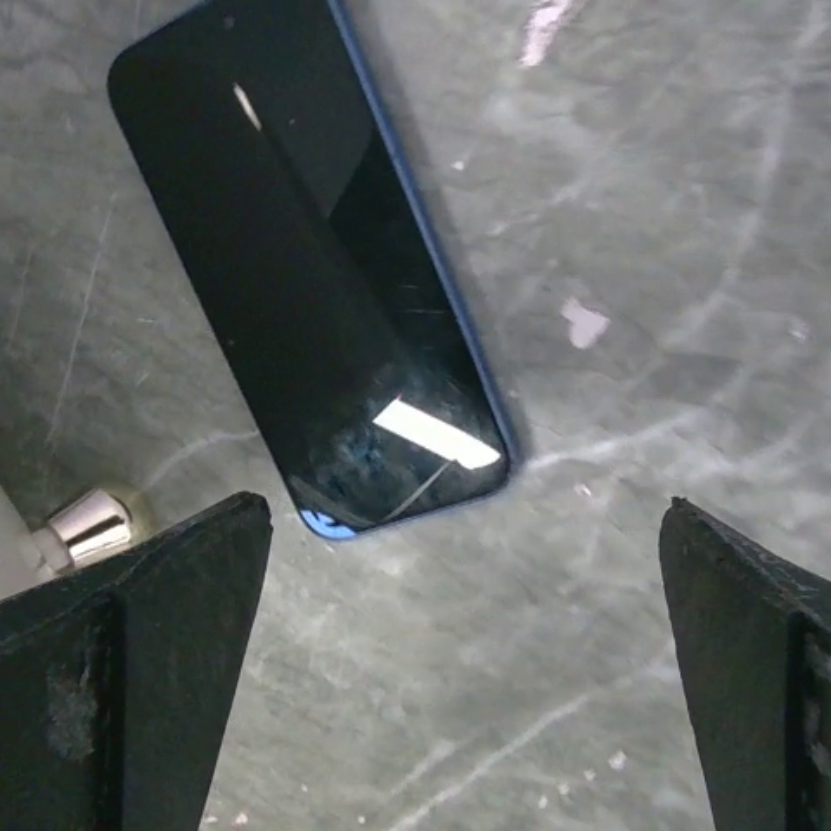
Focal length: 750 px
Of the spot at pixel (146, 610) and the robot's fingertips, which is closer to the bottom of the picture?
the spot at pixel (146, 610)
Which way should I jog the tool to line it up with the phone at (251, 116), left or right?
left
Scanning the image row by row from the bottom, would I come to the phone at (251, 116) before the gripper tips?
no
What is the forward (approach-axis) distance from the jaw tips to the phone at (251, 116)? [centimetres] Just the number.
10.4
